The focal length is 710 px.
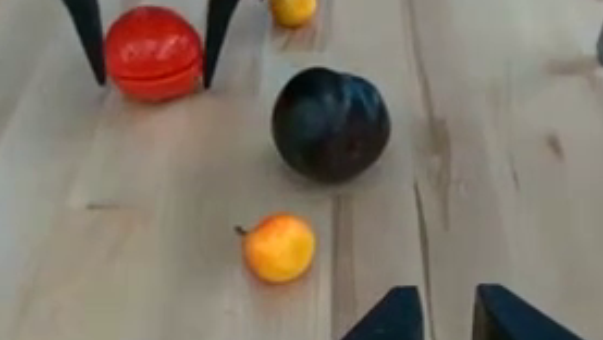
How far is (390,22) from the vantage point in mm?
499

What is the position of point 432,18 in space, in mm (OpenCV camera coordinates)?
(94, -107, 502)

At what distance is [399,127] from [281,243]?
0.130 m

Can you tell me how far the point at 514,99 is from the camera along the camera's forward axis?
1.420 ft

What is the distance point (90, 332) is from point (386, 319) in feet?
0.825

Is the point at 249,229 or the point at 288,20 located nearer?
the point at 249,229

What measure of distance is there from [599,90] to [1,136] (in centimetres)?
35.8

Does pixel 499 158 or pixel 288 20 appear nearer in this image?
pixel 499 158

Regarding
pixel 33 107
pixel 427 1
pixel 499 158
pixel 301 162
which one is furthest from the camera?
pixel 427 1

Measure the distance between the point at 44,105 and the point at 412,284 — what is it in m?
0.240

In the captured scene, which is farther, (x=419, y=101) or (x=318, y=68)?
(x=419, y=101)

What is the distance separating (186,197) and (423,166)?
0.421 ft

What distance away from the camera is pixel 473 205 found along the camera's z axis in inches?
14.41

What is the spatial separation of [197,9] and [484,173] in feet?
0.788

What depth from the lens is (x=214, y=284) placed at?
33.2 centimetres

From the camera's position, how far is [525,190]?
0.374 meters

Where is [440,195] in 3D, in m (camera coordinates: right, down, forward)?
(0.075, 0.013, 0.372)

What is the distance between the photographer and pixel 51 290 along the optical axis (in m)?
0.331

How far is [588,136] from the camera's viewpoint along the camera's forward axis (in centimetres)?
40.8

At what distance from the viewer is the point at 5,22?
49.5 cm

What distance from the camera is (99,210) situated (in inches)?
14.47

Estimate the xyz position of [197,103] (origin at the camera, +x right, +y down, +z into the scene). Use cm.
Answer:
(-6.0, -3.9, 43.2)

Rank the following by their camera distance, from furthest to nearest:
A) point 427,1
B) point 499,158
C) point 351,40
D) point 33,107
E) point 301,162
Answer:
1. point 427,1
2. point 351,40
3. point 33,107
4. point 499,158
5. point 301,162
